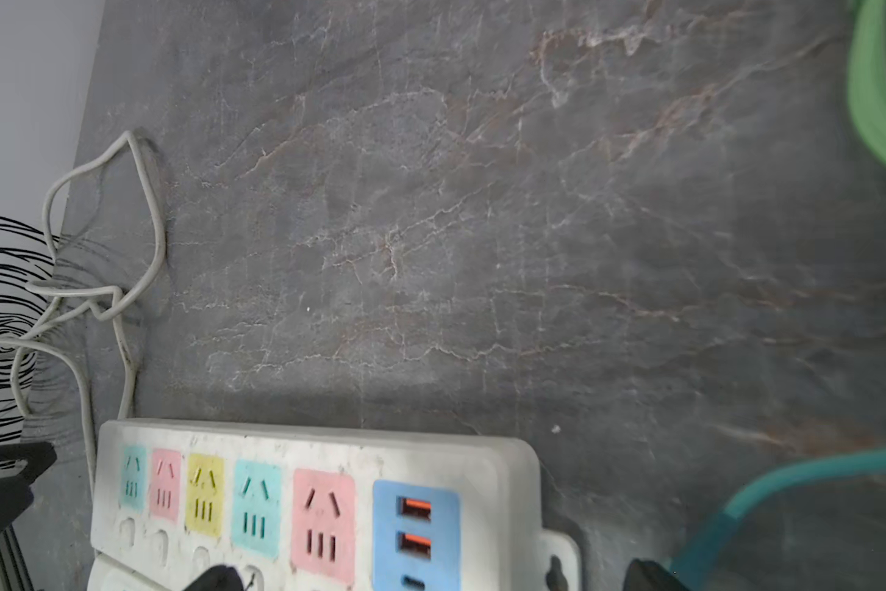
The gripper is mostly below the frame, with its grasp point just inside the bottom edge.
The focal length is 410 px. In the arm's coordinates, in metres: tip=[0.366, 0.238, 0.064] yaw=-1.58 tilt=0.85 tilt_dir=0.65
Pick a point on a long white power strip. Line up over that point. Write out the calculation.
Long white power strip: pixel (410, 579)
Going straight down, the gripper lands at: (474, 555)
Offset right in the image ≈ -0.023 m
Offset up in the image ≈ -0.010 m
Image right, in the arm's axes = (cos(yaw), sin(yaw)) = (cos(-1.58), sin(-1.58)) = (-0.009, -1.000)
Image up, in the arm's axes = (-sin(yaw), cos(yaw)) = (1.000, -0.009)
Move = offset right × image right + offset up × image up = -0.023 × (-0.009, -1.000) + (-0.010) × (1.000, -0.009) = (-0.010, 0.023) m
Target = tip + move = (0.366, 0.238) + (-0.010, 0.023) = (0.356, 0.261) m
Distance to move = √((-0.010)² + 0.023²) = 0.025 m
Lined up before moving (within 0.02 m)? 0.025 ≥ 0.02, so no
